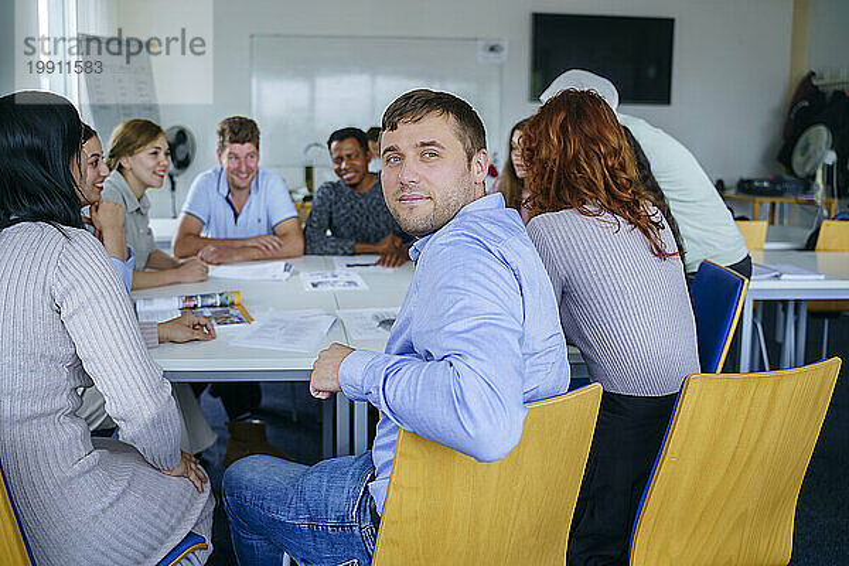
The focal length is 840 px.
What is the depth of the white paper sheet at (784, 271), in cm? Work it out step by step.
Edge pixels: (752, 271), (824, 275)
Real span ≈ 25.4 cm
Span in pixels = sqrt((824 - 752)^2 + (275 - 271)^2) = 72 px
Depth = focal length * real span / span in pixels = 840 * 25.4 / 72 = 296.3 cm
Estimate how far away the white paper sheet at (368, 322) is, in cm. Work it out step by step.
Edge pixels: (337, 315), (397, 314)
Real span ≈ 15.8 cm
Span in pixels = sqrt((397 - 337)^2 + (315 - 314)^2) = 60 px
Depth = focal length * real span / span in pixels = 840 * 15.8 / 60 = 221.2 cm
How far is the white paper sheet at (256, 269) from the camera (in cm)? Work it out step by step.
Edge pixels: (209, 270), (293, 270)
Real span ≈ 31.0 cm
Span in pixels = 293 - 209 = 84 px
Depth = focal length * real span / span in pixels = 840 * 31.0 / 84 = 310.0 cm
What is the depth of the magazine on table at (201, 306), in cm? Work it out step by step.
Edge pixels: (137, 315), (245, 307)
Real span ≈ 30.6 cm
Span in pixels = sqrt((245 - 137)^2 + (315 - 307)^2) = 108 px
Depth = focal length * real span / span in pixels = 840 * 30.6 / 108 = 238.0 cm
